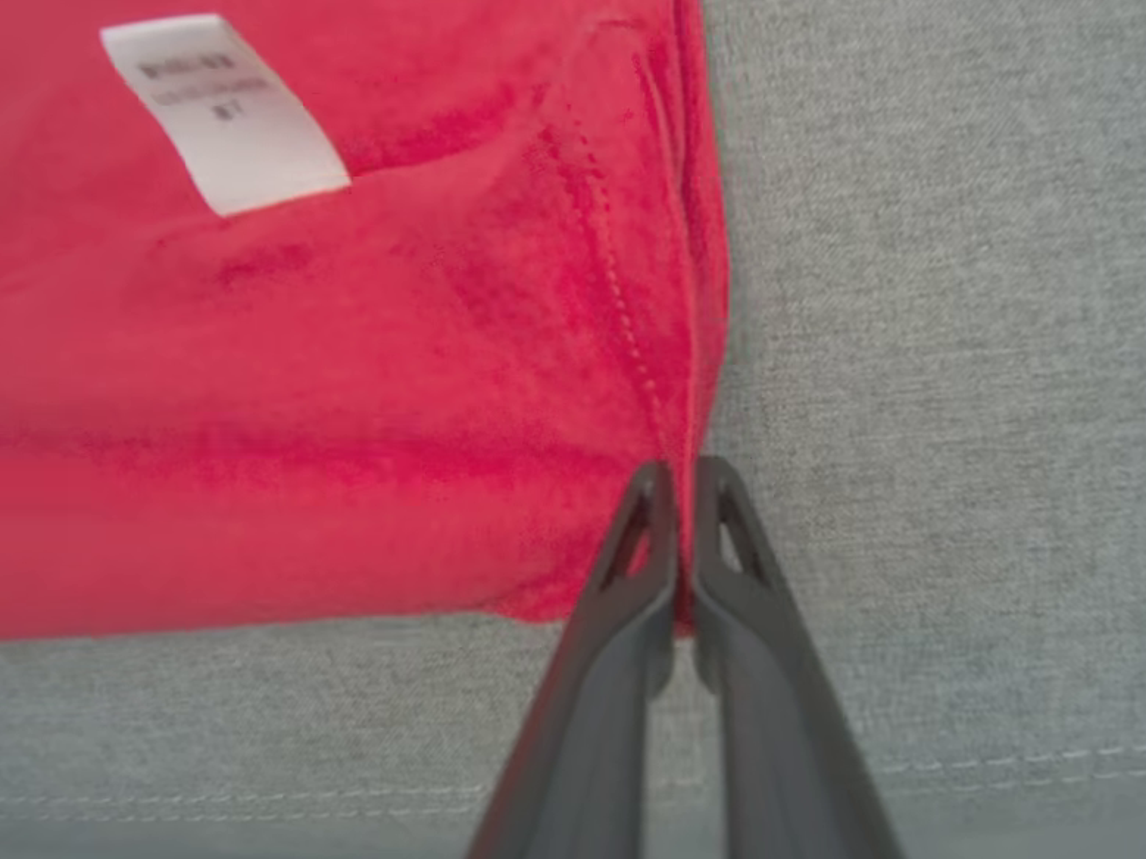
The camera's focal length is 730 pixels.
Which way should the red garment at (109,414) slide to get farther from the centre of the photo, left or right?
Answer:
left
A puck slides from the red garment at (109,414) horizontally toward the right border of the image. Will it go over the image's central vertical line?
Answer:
yes
